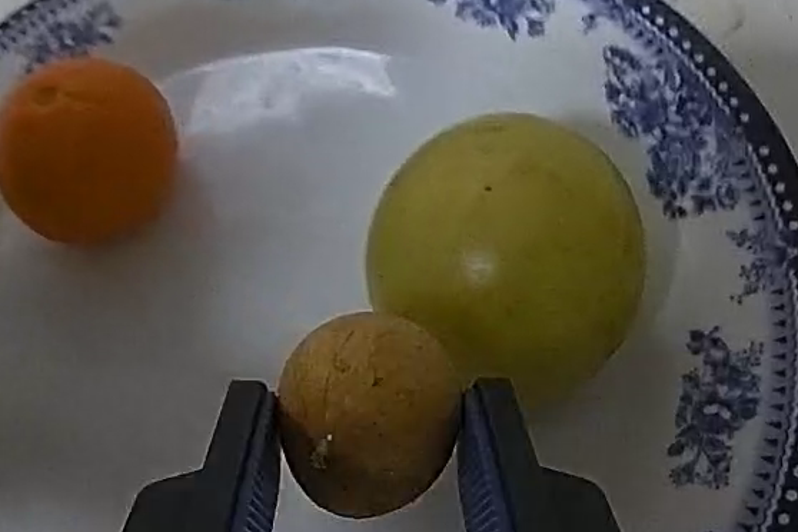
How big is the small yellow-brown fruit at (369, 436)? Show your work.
Physical size ≈ 2.7 cm
Endpoints: (369, 312), (369, 515)
Size in pixels = 515 - 312 = 203 px
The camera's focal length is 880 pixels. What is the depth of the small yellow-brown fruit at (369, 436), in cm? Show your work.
Depth = focal length * physical size / size in pixels = 880 * 2.7 / 203 = 11.7 cm
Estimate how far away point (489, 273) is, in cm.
13.1
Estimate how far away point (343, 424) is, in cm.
10.7
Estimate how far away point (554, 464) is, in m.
0.145
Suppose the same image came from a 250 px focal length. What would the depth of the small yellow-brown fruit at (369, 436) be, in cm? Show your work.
Depth = focal length * physical size / size in pixels = 250 * 2.7 / 203 = 3.3 cm
